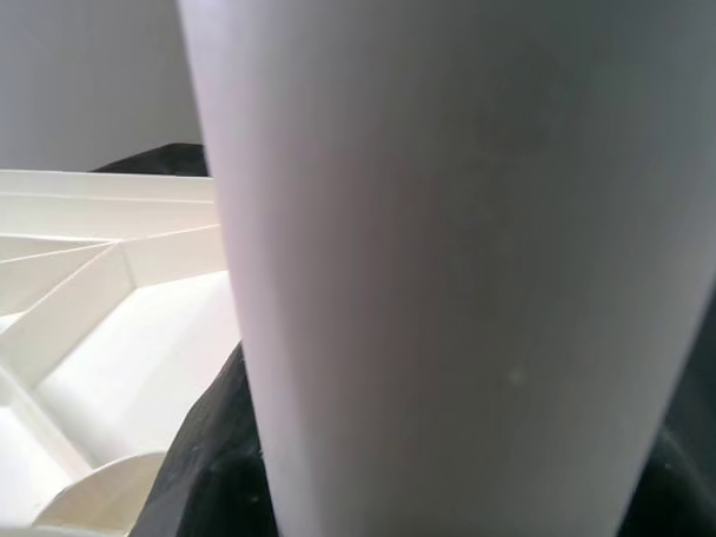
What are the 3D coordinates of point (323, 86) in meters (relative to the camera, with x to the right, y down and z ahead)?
(-0.003, -0.017, 0.045)

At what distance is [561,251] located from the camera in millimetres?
47

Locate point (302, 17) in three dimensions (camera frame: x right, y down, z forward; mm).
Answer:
(-5, -23, 43)

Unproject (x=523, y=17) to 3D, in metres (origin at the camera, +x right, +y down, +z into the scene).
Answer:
(0.014, -0.021, 0.040)

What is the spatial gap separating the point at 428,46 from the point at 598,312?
3.3 centimetres

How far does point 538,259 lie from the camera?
4.7 centimetres

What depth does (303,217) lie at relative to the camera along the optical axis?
50 mm

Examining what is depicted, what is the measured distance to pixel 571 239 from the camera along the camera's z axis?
4.7 centimetres

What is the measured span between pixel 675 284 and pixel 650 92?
24 millimetres

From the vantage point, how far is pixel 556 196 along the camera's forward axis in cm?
4.5

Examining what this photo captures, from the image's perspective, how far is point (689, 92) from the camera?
4.5 centimetres

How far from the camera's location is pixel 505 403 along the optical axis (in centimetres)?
5.3

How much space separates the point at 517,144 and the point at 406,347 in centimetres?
2.4

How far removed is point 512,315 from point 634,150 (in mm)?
20

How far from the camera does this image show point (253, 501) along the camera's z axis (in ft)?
0.202

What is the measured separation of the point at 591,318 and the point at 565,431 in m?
0.015

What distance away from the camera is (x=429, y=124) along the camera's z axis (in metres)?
0.044

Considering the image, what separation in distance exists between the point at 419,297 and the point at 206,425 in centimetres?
3.5
